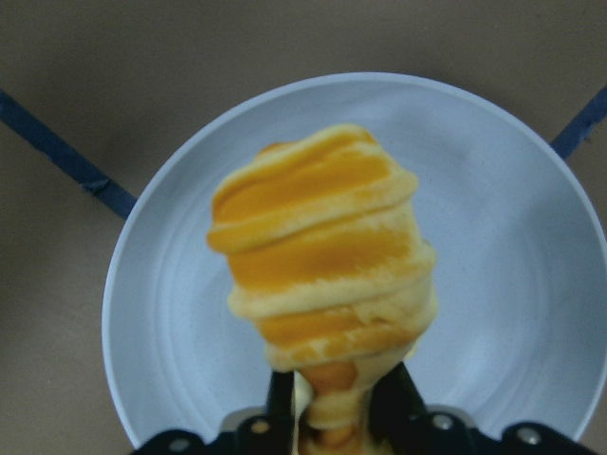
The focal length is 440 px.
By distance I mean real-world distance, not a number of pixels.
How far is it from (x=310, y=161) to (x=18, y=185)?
0.436 feet

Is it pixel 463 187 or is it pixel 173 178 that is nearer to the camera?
pixel 173 178

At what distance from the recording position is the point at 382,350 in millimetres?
131

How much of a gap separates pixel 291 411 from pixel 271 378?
0.022m

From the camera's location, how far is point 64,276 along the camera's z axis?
0.189 meters

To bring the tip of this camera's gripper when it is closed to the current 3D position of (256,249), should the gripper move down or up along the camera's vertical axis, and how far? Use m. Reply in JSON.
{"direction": "up", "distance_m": 0.051}

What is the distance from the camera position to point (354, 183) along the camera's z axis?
12.4 centimetres

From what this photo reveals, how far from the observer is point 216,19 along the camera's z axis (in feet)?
0.582

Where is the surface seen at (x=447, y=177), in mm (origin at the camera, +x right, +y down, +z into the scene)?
(59, -21, 184)

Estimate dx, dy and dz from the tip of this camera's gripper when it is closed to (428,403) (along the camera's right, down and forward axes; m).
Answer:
(0.045, 0.023, 0.043)

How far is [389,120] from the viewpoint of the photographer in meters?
0.170

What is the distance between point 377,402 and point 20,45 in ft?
0.623

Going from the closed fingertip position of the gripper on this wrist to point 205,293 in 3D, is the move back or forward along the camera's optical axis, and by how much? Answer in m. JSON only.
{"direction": "forward", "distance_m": 0.027}

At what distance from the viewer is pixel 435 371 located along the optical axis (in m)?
0.201

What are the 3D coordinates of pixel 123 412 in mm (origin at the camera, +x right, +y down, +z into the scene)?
(-69, 71, 168)

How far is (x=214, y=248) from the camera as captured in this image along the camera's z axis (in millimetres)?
133

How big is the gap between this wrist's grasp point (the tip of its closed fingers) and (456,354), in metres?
0.069

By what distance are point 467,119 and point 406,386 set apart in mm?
98

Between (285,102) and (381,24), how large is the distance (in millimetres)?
58

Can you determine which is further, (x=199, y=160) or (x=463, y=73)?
(x=463, y=73)

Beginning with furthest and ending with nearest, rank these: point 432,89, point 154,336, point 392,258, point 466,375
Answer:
point 466,375 → point 154,336 → point 432,89 → point 392,258

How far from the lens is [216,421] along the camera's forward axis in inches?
7.65

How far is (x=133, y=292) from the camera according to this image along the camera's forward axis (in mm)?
169

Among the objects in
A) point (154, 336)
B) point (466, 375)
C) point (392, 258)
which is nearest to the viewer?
point (392, 258)

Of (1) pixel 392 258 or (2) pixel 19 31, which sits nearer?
(1) pixel 392 258

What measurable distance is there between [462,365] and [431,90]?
4.82 inches

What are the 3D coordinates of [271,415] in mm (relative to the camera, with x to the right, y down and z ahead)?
(-9, 50, 116)
